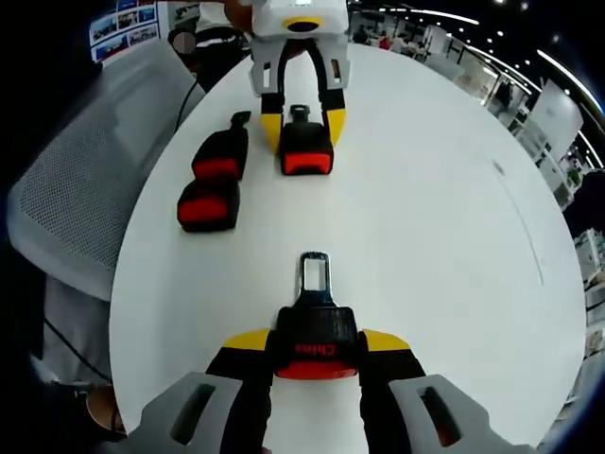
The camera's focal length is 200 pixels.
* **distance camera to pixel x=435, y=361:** 121mm.
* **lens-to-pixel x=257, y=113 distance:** 269mm.
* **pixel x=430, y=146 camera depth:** 260mm.
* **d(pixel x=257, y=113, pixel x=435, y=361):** 387mm.
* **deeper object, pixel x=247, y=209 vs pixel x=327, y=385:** Pixel x=247, y=209.
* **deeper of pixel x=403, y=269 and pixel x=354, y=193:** Pixel x=354, y=193.
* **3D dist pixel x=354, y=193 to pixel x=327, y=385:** 175mm.
